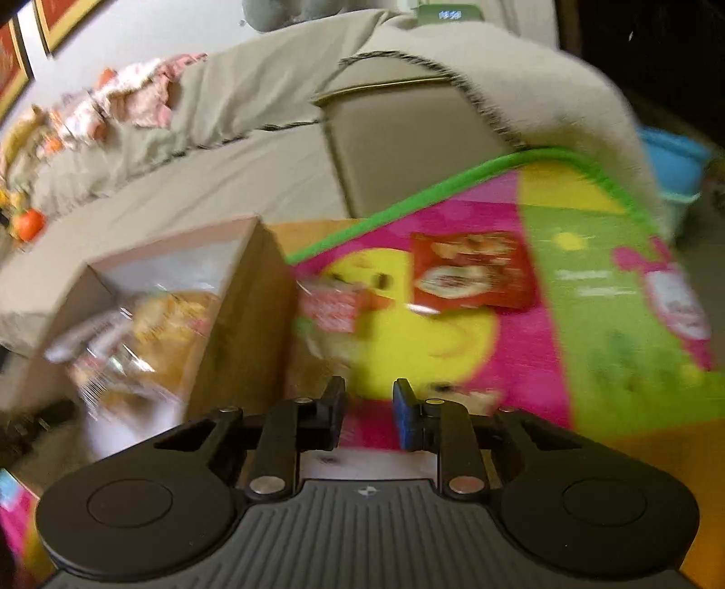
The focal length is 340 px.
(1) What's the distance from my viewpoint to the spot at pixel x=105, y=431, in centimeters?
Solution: Its depth is about 18.1 centimeters.
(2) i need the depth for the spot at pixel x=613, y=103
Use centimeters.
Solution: About 16.7 centimeters.
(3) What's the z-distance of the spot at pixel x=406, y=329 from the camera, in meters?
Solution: Depth: 0.201 meters.
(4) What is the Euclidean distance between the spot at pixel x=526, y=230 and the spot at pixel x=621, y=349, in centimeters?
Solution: They're about 11.9 centimeters apart.
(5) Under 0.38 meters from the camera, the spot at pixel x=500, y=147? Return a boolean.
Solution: true
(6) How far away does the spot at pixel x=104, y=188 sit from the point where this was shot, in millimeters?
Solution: 962 millimeters, roughly.
